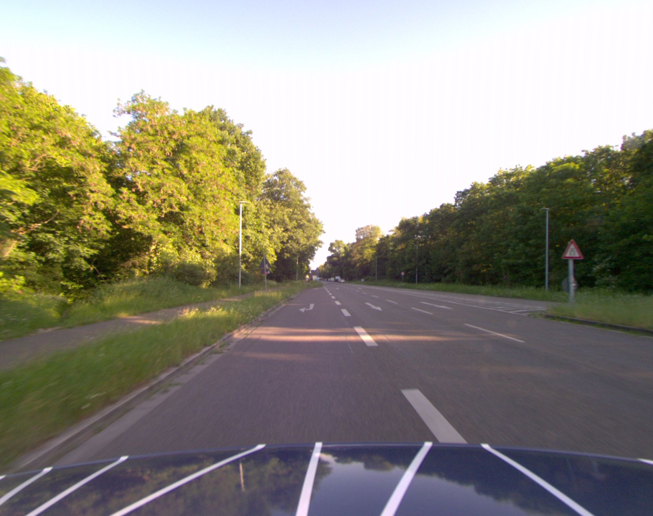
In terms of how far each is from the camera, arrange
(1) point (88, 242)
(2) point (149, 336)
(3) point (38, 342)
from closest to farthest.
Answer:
1. (2) point (149, 336)
2. (3) point (38, 342)
3. (1) point (88, 242)

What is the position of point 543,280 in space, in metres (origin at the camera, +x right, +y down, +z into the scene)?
(22.76, 2.43, 34.46)

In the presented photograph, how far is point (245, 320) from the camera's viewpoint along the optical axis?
33.9 ft

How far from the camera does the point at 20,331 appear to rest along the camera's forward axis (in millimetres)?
7913

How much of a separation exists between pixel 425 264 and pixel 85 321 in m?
62.0

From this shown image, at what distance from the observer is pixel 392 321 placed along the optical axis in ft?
40.5

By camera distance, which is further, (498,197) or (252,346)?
(498,197)

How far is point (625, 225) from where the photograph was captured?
83.9 ft

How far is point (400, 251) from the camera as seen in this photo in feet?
256

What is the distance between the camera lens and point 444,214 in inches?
2510

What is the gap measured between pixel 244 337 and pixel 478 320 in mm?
8774

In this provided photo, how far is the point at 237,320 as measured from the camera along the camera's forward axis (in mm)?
10147

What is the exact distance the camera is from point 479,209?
1994 inches

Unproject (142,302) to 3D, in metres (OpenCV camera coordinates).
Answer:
(-8.06, 1.95, 13.85)

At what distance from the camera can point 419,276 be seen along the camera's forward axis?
70.8 metres

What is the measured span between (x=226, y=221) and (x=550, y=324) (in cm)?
2011

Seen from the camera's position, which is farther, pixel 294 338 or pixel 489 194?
pixel 489 194

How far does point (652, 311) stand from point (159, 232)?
76.7 feet

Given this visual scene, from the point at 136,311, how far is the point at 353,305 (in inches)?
449

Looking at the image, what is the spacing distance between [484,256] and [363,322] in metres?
36.2

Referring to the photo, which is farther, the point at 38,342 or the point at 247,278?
the point at 247,278

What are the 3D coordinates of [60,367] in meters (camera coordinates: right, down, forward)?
(-4.02, 1.66, 4.70)

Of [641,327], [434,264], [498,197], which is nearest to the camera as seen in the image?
[641,327]
